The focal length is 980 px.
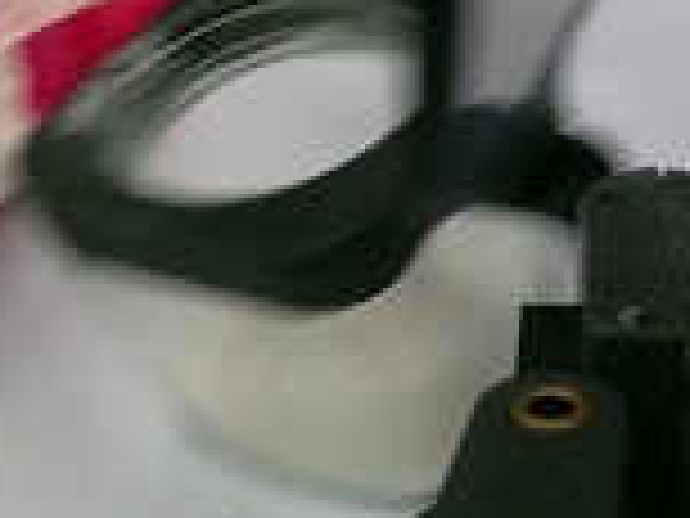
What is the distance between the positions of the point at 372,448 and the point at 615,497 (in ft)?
0.530

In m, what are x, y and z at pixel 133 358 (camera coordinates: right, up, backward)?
(-0.049, -0.023, -0.258)

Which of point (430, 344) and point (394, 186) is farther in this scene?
point (430, 344)

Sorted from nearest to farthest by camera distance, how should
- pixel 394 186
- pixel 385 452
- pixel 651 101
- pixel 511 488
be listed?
pixel 511 488, pixel 394 186, pixel 385 452, pixel 651 101

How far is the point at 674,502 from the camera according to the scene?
0.251ft

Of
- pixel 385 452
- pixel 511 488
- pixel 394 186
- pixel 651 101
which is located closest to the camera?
pixel 511 488

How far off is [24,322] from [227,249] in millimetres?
142

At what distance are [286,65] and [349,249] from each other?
0.185 meters

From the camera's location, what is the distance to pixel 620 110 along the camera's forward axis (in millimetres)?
271

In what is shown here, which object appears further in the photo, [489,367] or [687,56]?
[687,56]

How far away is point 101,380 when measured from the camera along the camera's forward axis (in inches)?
10.06

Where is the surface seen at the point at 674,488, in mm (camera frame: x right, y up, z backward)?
(26, -18, -76)

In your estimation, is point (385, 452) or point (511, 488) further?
point (385, 452)

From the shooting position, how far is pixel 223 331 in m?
0.255

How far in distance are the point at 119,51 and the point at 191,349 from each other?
0.084 m

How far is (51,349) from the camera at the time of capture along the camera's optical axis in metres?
0.267

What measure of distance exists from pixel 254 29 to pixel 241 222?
6.2 centimetres

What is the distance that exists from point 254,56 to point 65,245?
5.9cm

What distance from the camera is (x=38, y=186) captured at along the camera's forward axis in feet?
0.569

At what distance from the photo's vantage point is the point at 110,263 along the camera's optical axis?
0.162 meters

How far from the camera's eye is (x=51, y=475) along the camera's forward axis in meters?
0.241

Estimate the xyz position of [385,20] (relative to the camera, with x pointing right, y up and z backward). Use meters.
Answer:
(0.008, 0.045, -0.186)

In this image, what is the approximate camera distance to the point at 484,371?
223 millimetres
